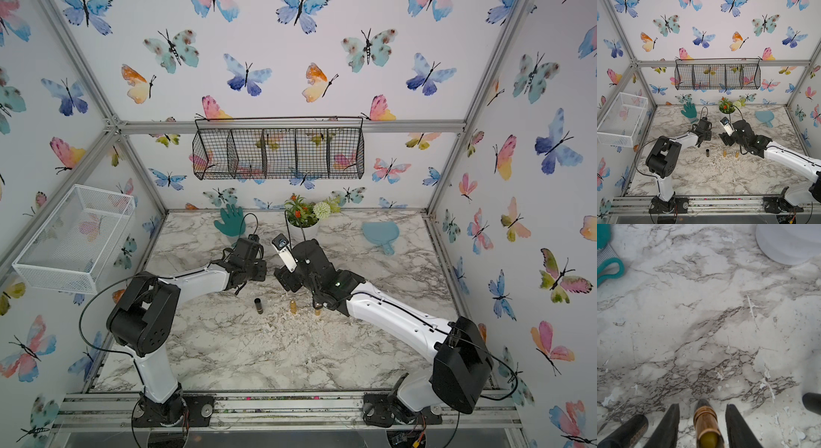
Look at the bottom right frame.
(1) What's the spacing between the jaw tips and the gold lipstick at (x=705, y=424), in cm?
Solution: 1.5
